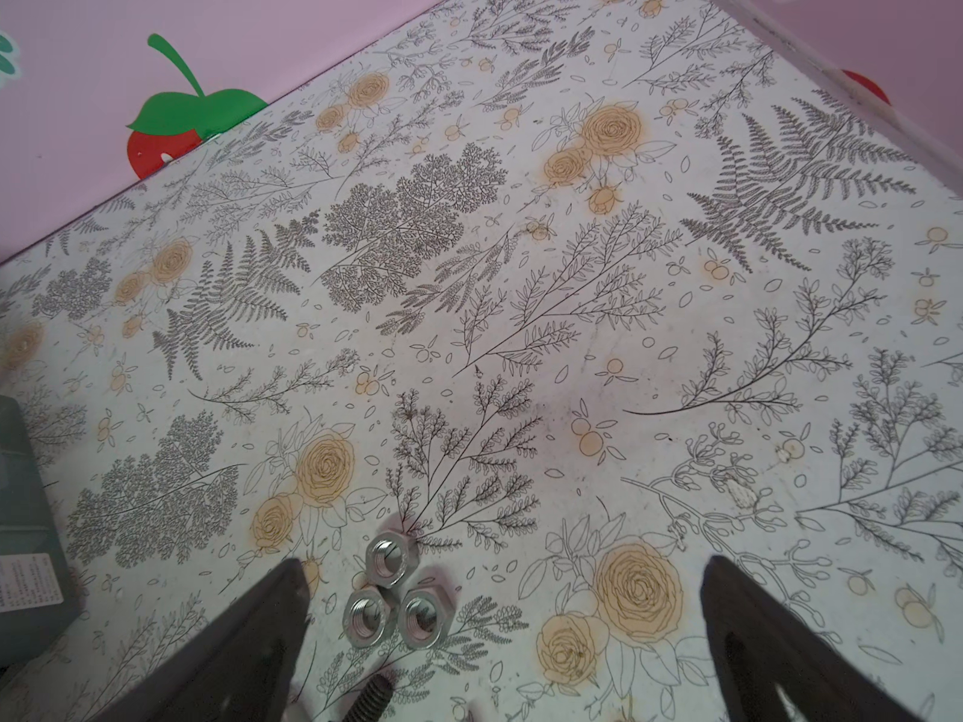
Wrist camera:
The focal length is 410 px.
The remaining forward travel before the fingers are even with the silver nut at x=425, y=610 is 2.6 in.
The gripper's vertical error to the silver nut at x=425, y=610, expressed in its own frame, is 4.3 in down.
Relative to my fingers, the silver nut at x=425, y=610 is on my left.
